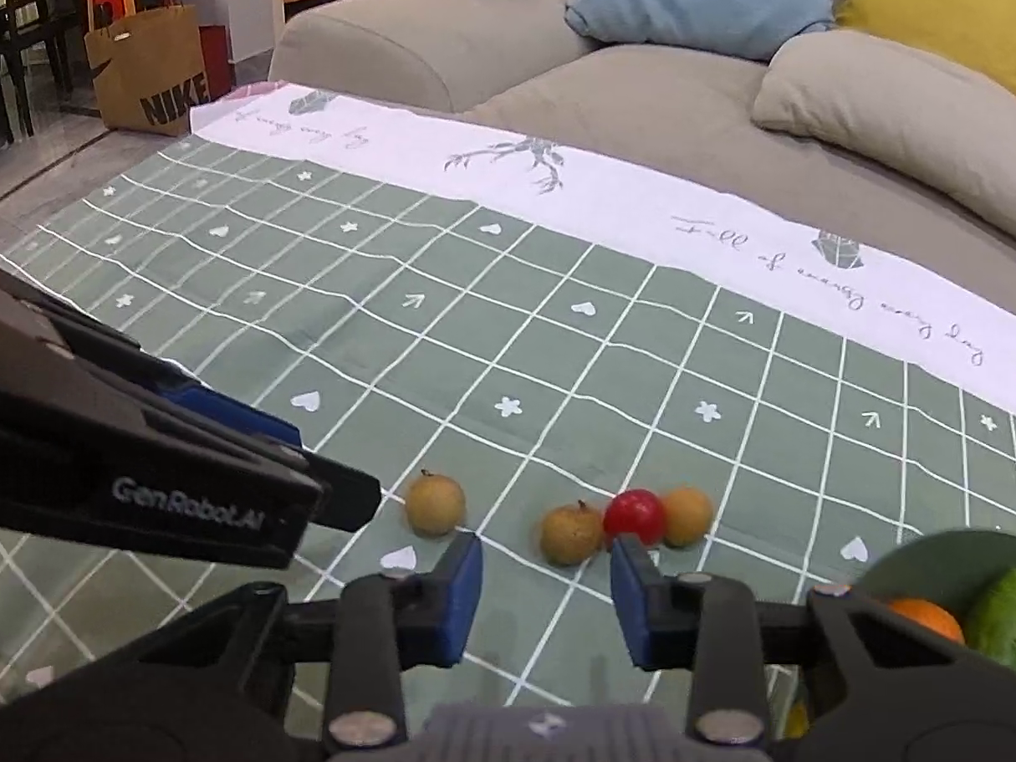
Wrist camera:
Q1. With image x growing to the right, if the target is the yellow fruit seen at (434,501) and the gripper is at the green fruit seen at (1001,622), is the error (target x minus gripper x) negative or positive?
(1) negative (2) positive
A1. 1

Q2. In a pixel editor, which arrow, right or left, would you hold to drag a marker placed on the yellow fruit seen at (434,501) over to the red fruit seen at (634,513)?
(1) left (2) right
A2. 2

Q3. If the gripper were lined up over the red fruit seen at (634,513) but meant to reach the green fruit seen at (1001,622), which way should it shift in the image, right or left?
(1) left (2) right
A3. 2

